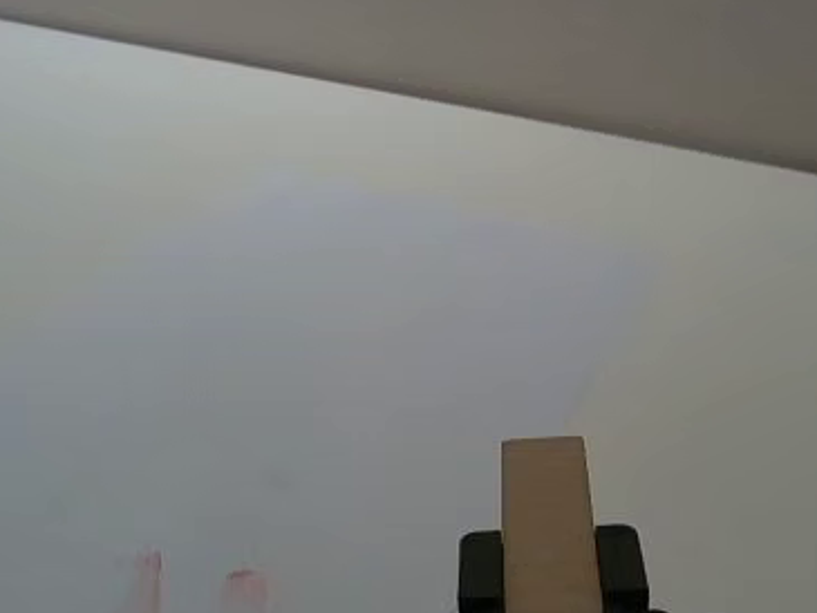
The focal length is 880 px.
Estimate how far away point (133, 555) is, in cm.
25.6
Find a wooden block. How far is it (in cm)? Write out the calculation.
Pixel: (551, 553)
Endpoints: (503, 573), (595, 569)
Size in the image = √((595 − 503)² + (573 − 569)²) = 92 px
Real size ≈ 1.7 cm
Distance from the camera = focal length × real size ÷ size in the image = 880 × 1.7 ÷ 92 = 16.3 cm
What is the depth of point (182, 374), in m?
0.320
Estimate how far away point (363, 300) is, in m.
0.360
